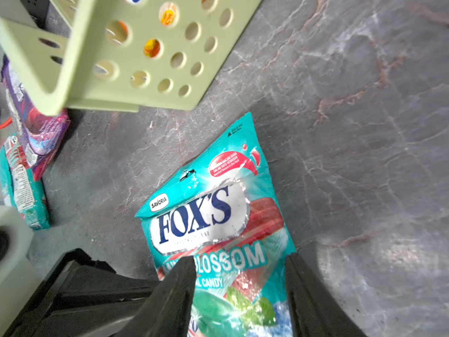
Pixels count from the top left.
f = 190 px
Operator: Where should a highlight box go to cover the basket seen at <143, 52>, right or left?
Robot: Left
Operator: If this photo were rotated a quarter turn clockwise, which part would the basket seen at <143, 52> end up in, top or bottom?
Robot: Top
